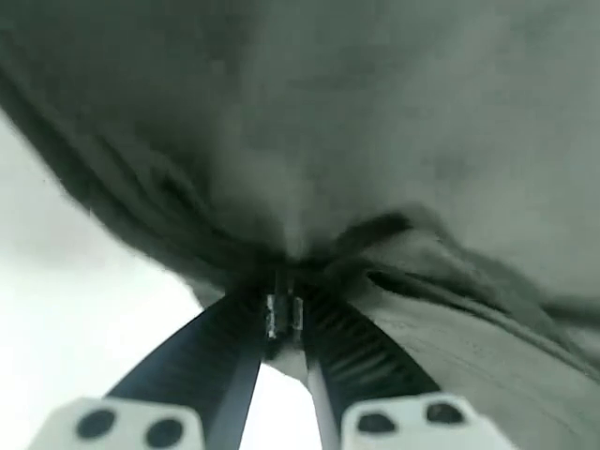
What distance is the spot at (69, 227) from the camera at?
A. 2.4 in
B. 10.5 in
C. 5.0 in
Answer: C
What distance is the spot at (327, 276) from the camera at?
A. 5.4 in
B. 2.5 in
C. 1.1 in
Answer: A
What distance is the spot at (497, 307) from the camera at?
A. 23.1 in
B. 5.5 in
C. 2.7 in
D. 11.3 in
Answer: B
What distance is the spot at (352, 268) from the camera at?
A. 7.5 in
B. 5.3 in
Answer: B
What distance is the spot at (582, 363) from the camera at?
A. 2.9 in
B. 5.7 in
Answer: B
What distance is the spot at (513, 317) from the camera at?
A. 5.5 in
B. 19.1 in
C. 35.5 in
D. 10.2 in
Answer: A
